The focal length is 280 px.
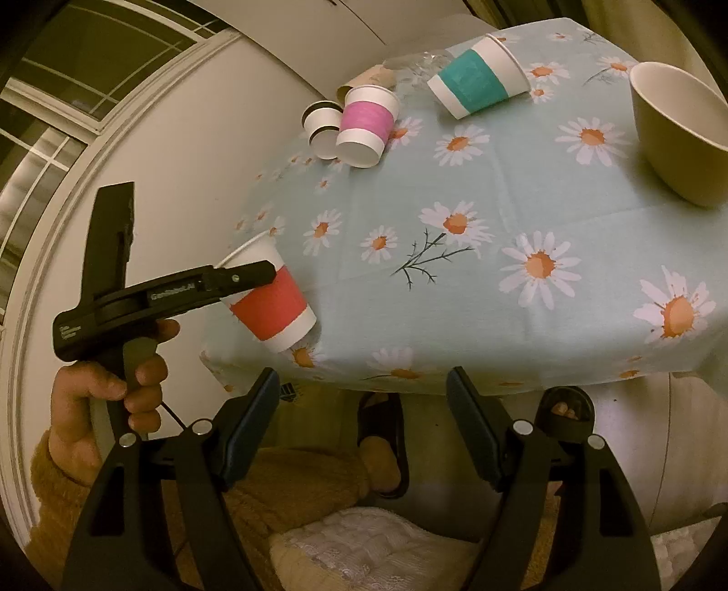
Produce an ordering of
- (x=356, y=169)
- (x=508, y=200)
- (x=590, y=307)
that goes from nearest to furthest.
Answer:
(x=590, y=307), (x=508, y=200), (x=356, y=169)

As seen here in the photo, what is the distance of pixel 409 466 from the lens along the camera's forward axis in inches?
21.47

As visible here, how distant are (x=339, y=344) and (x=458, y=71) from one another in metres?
0.281

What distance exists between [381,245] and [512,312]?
0.133 m

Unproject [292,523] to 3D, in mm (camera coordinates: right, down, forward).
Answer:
(-109, 353, 334)

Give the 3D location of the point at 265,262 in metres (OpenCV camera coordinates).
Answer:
(-0.073, -0.030, 0.204)

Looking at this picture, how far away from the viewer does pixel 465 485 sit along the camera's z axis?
0.454 meters

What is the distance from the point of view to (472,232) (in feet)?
0.620

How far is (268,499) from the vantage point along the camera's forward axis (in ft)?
1.080

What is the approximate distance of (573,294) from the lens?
0.420ft

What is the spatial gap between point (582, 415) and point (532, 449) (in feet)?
1.487

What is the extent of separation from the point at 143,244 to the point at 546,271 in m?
0.910

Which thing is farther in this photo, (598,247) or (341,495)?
(341,495)

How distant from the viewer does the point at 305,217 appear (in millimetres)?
362

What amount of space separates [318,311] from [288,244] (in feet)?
0.452

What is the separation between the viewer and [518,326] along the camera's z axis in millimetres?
147

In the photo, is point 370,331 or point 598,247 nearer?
point 598,247

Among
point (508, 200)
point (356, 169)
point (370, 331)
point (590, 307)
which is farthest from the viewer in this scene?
point (356, 169)

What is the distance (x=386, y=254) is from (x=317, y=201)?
172 millimetres

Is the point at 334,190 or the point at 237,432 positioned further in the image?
the point at 334,190

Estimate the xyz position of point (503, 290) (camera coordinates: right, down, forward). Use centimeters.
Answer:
(9.0, -0.8, 16.0)

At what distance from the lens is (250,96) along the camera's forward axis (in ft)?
3.189

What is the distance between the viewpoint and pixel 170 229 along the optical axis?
2.304 feet
